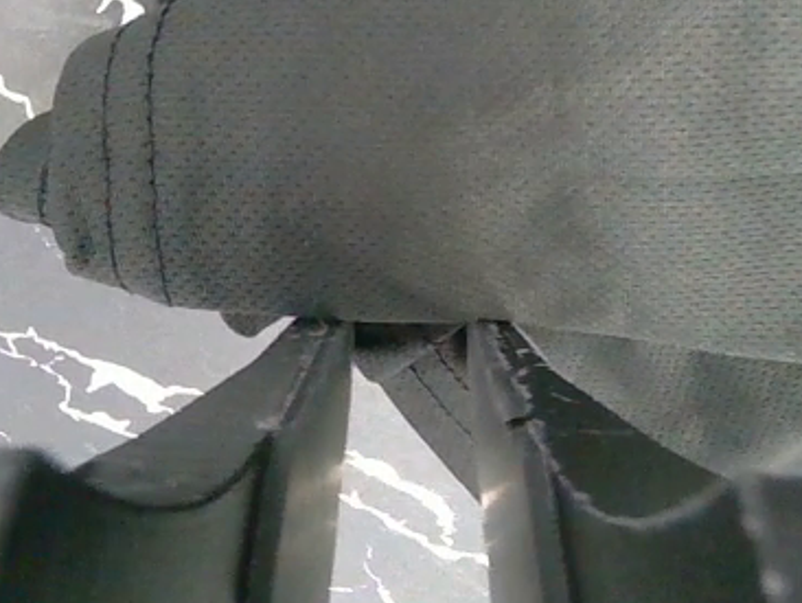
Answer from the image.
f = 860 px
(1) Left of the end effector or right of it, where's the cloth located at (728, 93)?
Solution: Confirmed: right.
